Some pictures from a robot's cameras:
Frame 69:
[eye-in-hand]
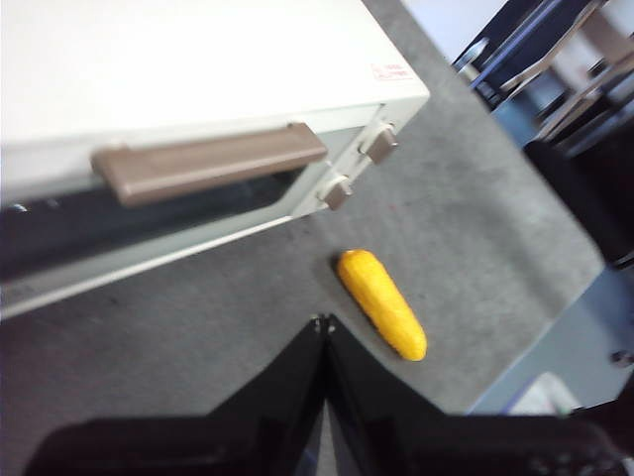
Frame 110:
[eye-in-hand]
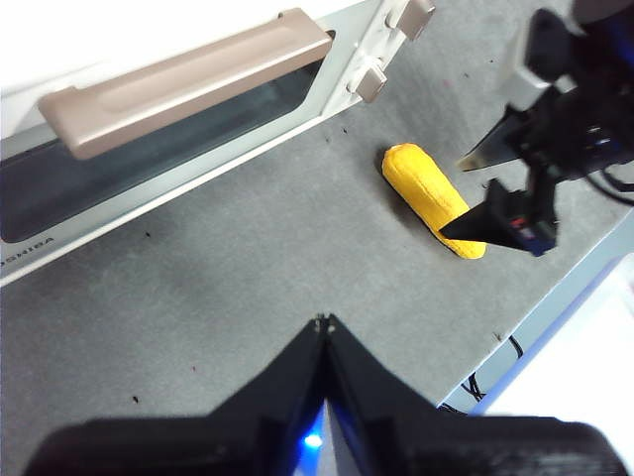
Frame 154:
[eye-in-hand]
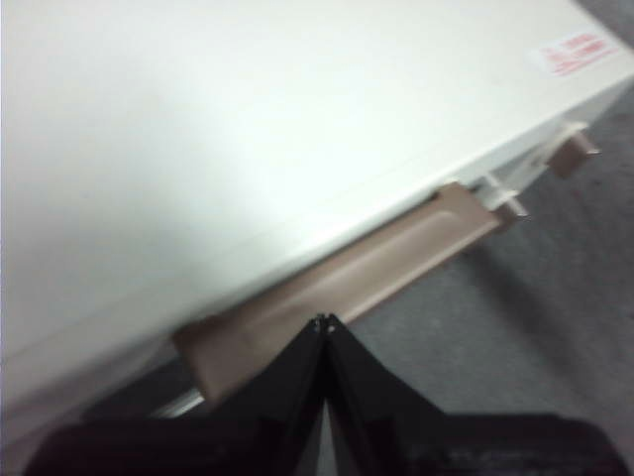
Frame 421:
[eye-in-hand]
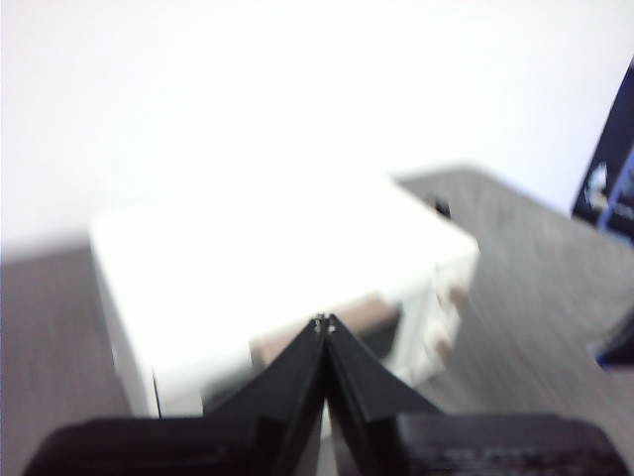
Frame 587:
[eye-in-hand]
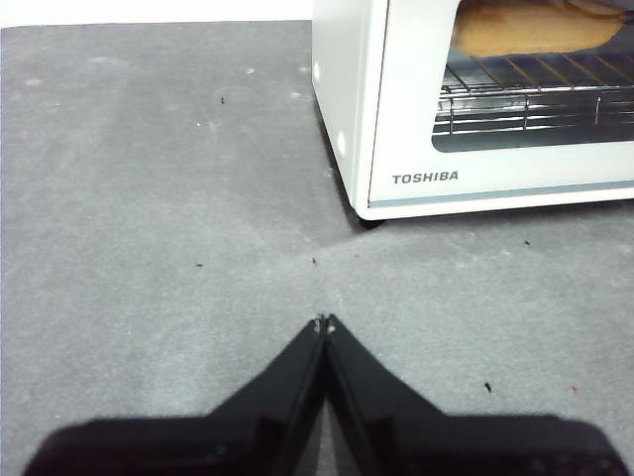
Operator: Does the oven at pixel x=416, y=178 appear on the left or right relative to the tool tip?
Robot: It's right for the oven at pixel x=416, y=178.
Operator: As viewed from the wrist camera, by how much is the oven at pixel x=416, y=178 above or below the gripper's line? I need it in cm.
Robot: I'd say 1.0 cm up.
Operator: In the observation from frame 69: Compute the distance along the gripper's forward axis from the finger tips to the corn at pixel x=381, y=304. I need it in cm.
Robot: 31.3 cm or so.
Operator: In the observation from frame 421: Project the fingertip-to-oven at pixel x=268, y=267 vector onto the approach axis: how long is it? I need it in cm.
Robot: The oven at pixel x=268, y=267: 27.9 cm.
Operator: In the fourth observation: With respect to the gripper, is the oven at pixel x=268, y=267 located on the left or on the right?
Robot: Confirmed: left.
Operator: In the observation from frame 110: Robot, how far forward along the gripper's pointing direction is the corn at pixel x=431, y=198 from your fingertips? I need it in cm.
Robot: 30.3 cm from the fingertips.
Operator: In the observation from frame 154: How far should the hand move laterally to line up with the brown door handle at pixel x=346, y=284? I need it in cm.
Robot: Probably 0.7 cm right.
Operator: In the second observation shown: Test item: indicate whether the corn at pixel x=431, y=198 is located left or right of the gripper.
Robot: For the corn at pixel x=431, y=198, it's right.
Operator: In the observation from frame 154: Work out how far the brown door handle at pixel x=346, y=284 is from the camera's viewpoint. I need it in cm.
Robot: Close to 16.5 cm.
